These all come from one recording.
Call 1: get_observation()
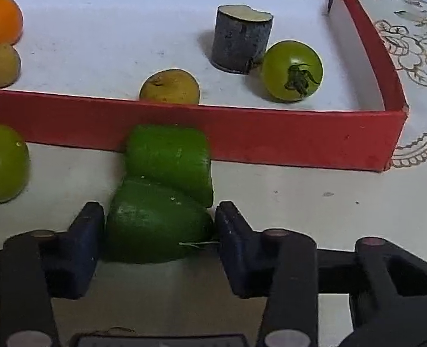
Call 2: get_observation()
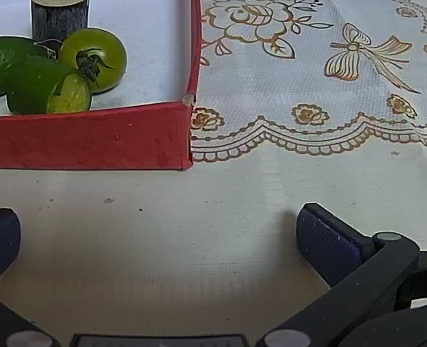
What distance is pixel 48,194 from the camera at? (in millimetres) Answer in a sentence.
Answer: The camera is 173 mm from pixel 48,194.
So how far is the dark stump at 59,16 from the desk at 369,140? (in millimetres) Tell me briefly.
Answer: Roughly 178 mm.
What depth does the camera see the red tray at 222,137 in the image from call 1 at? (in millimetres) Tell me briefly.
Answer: Estimated at 191 mm.
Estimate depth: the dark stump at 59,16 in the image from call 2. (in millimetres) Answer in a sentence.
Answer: That's 225 mm.
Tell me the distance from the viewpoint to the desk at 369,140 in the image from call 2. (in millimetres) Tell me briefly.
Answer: Roughly 199 mm.
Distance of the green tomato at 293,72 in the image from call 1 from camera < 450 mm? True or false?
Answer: True.
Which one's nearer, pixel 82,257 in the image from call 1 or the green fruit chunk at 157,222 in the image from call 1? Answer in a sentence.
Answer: Pixel 82,257 in the image from call 1 is closer.
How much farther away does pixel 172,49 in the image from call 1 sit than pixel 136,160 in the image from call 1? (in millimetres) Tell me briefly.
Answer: Approximately 120 mm.
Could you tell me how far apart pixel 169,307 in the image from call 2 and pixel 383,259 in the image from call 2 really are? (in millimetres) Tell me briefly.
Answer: About 77 mm apart.
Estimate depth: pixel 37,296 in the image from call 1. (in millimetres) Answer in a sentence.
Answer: It's 70 mm away.
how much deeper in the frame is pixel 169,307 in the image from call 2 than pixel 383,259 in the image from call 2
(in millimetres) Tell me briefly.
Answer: 54 mm, approximately.
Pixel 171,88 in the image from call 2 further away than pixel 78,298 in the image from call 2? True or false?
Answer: True.
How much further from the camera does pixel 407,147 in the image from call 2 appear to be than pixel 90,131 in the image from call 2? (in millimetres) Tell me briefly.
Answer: Looks like 33 mm.
